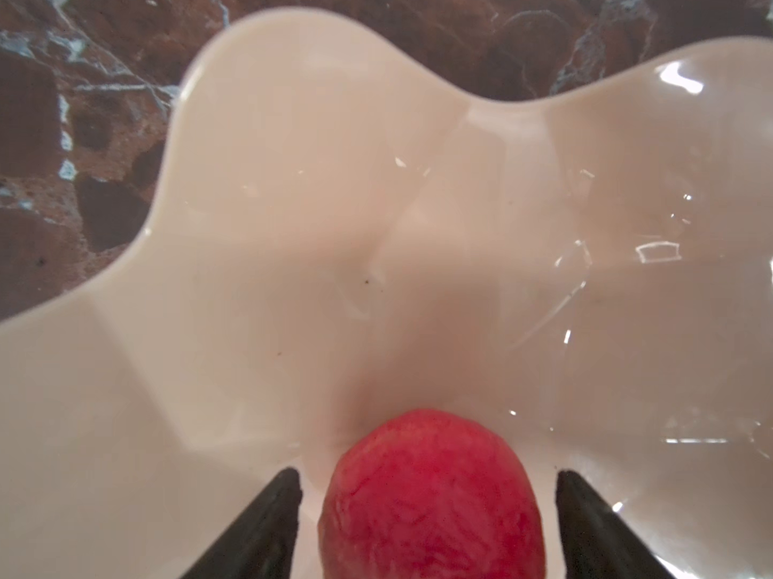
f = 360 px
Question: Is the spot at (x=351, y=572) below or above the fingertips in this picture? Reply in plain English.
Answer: In the picture, the spot at (x=351, y=572) is below the fingertips.

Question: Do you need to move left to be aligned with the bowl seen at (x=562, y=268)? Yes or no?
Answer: no

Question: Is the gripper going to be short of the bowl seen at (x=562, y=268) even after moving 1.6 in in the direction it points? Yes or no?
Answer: no

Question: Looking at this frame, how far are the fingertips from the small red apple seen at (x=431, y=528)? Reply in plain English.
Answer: The straight-line distance between the gripper tips and the small red apple seen at (x=431, y=528) is 2.3 cm.

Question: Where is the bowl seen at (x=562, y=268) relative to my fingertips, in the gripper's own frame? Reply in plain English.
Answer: In the tool frame, the offset from the fingertips to the bowl seen at (x=562, y=268) is 4.1 cm to the right, 4.4 cm up and 3.0 cm forward.

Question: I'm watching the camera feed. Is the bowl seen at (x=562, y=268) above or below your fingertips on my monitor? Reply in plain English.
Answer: The bowl seen at (x=562, y=268) appears above the fingertips in the image.

